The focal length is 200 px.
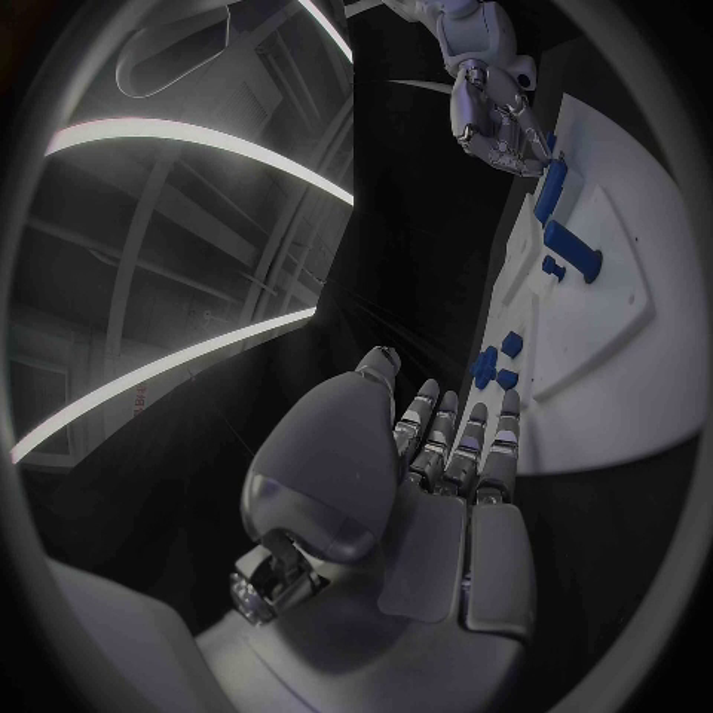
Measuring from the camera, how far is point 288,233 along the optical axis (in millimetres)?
2497

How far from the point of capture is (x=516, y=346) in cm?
16.3

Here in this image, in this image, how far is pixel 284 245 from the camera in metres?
2.518
